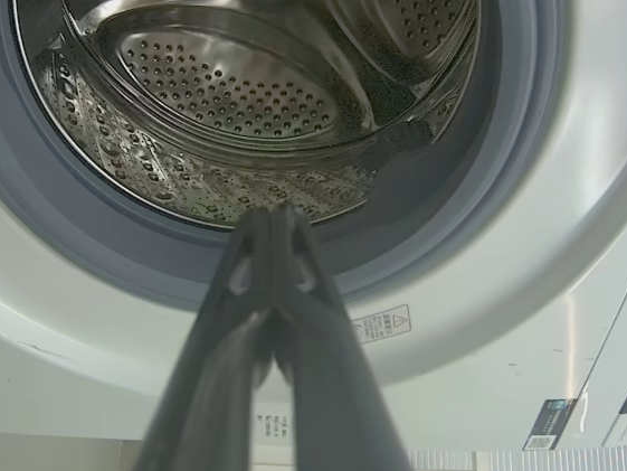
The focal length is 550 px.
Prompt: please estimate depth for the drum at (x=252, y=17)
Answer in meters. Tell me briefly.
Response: From where the picture was taken, the drum at (x=252, y=17) is about 0.63 meters away.

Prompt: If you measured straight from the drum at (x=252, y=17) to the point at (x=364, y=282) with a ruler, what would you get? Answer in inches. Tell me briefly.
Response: Taking depth into account, the drum at (x=252, y=17) and the point at (x=364, y=282) are 16 inches apart.

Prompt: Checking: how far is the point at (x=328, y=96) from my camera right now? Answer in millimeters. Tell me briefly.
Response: From where the picture was taken, the point at (x=328, y=96) is about 703 millimeters away.

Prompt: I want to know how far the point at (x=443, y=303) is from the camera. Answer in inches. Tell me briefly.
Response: The z-distance from the camera to the point at (x=443, y=303) is 15 inches.

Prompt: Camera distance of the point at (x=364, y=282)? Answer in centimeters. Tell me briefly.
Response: The camera is separated from the point at (x=364, y=282) by 38 centimeters.

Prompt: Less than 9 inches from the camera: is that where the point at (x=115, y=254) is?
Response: No

